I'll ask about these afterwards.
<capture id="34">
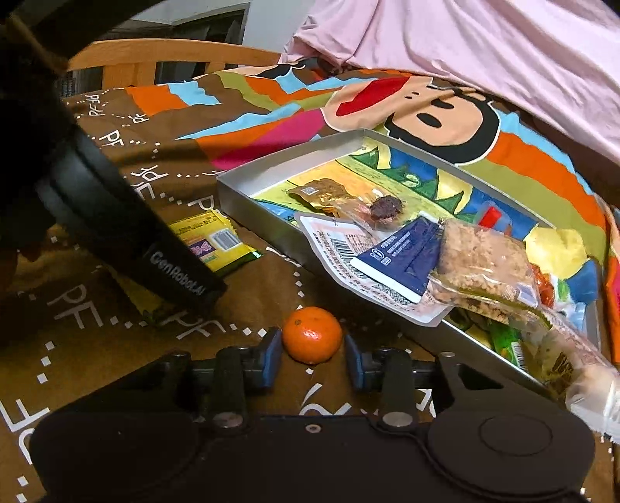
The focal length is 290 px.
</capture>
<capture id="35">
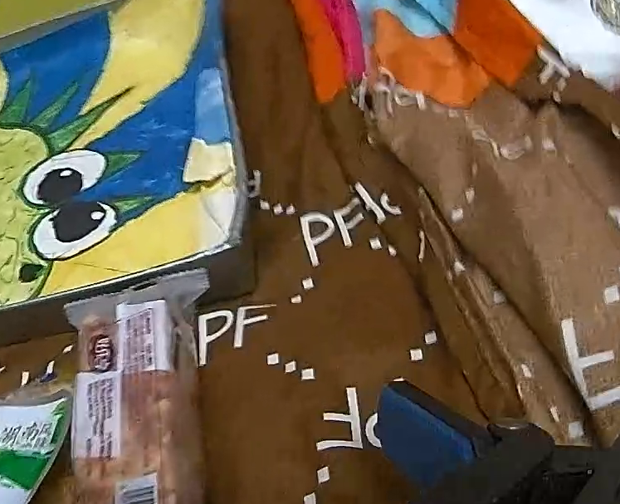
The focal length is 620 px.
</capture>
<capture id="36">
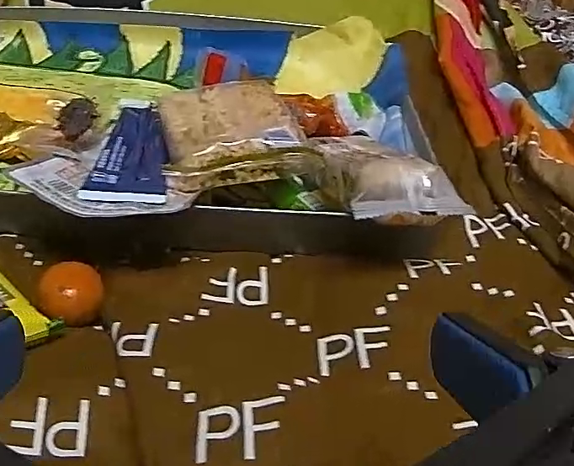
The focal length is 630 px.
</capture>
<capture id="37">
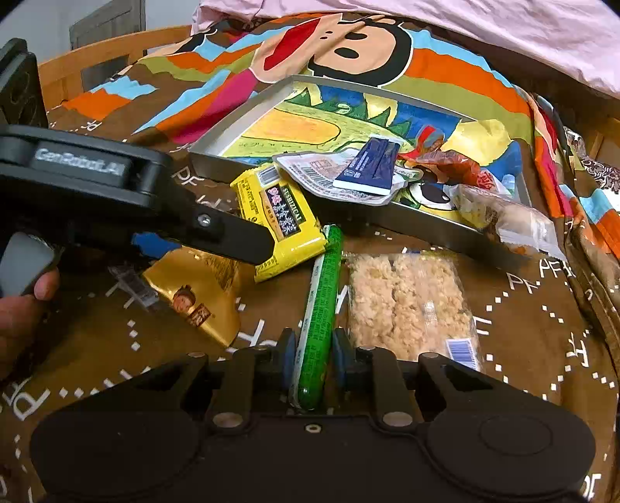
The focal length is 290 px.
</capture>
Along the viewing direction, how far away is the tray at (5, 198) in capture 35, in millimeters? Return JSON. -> {"estimate_mm": 349}
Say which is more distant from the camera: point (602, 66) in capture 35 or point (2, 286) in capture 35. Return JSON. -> {"estimate": "point (2, 286) in capture 35"}
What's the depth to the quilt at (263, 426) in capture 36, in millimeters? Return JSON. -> {"estimate_mm": 226}
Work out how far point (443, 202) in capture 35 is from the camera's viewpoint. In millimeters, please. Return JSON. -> {"estimate_mm": 227}
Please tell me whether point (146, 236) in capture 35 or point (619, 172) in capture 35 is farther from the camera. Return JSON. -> {"estimate": "point (146, 236) in capture 35"}
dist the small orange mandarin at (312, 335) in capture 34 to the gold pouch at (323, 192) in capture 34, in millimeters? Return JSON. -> {"estimate_mm": 185}
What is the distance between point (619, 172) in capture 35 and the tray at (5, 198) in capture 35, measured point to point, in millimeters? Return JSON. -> {"estimate_mm": 333}
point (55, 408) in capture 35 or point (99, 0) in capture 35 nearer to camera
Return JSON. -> {"estimate": "point (55, 408) in capture 35"}
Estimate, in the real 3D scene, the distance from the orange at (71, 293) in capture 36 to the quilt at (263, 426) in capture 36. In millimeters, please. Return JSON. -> {"estimate_mm": 119}
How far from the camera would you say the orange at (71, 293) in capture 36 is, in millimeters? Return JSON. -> {"estimate_mm": 286}
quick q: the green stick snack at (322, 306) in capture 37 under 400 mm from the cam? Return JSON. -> {"estimate": true}
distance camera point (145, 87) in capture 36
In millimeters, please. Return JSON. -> {"estimate_mm": 483}
